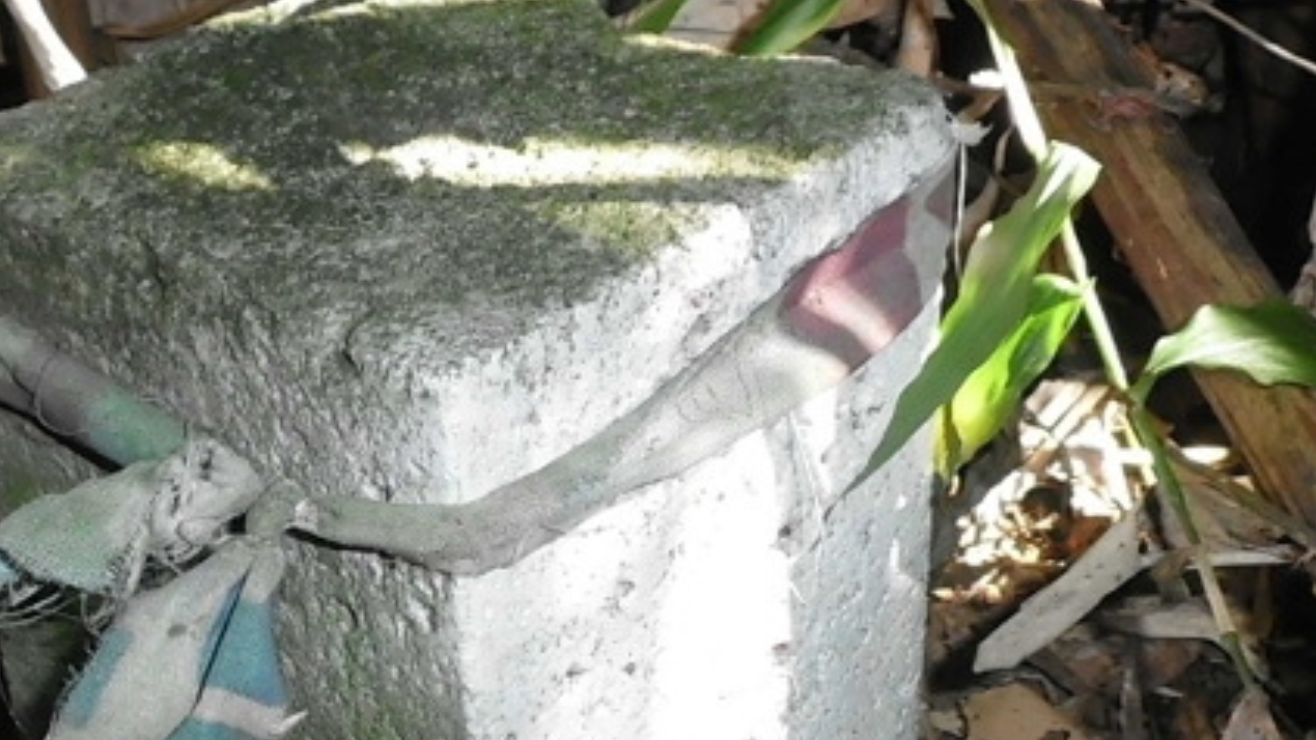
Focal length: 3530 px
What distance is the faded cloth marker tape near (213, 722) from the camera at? Roughly 593 mm from the viewpoint.
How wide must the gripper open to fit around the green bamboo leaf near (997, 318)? It's about 20 mm across.
